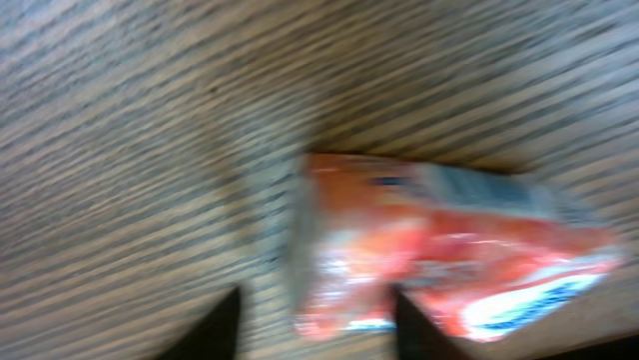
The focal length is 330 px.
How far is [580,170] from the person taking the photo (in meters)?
0.09

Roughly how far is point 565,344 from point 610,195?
13.5 cm

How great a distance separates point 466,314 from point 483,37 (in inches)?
2.67

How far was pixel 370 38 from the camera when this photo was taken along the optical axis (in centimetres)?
6.3

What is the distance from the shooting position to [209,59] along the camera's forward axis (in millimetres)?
63

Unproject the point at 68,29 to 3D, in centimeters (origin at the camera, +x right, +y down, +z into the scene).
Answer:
(-4.4, -2.6, 5.7)

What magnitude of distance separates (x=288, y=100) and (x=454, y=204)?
44 mm

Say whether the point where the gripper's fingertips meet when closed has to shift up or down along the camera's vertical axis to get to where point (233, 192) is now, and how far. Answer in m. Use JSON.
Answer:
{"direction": "up", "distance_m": 0.031}

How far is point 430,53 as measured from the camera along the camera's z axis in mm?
66

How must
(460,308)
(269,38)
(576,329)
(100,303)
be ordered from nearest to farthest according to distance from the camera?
1. (269,38)
2. (460,308)
3. (100,303)
4. (576,329)

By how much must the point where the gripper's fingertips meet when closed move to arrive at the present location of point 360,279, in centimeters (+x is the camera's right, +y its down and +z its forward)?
(1.0, -1.2, -2.2)

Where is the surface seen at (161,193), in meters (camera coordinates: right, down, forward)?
(-0.040, 0.004, 0.083)

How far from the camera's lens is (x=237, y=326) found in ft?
0.24

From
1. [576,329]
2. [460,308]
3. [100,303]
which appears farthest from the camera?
[576,329]

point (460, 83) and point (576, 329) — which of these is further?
point (576, 329)

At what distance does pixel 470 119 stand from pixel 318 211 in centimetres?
4.3

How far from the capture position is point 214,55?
6.2cm

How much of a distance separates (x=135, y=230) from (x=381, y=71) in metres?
0.08

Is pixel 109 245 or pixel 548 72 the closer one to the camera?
pixel 548 72

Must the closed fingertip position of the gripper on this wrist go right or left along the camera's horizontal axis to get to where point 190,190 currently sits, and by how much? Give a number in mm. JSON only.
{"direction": "left", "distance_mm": 32}

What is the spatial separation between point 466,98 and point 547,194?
0.04 m

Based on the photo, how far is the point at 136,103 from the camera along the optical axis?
6.7 cm

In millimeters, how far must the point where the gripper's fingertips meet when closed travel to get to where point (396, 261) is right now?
34

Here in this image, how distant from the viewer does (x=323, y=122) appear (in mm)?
74

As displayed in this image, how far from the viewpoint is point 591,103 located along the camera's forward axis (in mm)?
78

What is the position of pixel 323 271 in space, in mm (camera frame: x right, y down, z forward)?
(2, 21, 72)

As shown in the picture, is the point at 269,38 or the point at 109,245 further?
the point at 109,245
